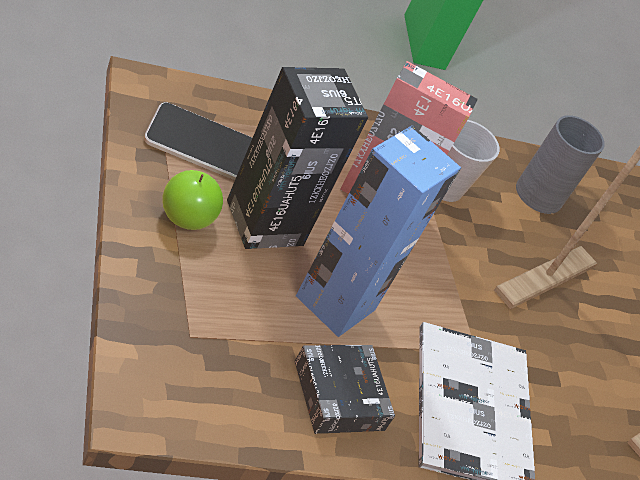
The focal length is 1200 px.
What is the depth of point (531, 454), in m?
1.238
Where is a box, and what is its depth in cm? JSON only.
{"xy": [295, 156], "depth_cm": 120.4}
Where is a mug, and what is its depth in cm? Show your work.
Pixel: (559, 164)
Endpoints: (531, 207), (588, 122)
Span in the image = √((588 - 531)² + (207 - 122)²) = 102 px
Actual span ≈ 12.5 cm
Depth = focal length · actual span / span in the image = 1200 · 12.5 / 102 = 147.1 cm
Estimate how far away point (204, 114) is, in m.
1.423
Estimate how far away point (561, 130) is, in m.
1.493
